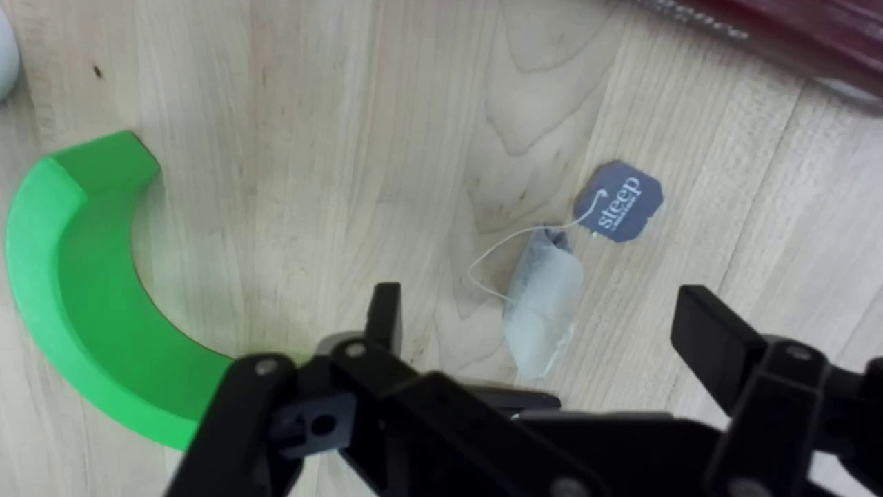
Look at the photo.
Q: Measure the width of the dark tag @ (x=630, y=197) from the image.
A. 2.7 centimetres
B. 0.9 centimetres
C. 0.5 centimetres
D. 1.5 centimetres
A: A
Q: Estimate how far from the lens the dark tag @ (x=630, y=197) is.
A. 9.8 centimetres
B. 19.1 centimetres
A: B
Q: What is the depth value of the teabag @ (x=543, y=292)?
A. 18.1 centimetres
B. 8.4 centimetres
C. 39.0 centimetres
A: A
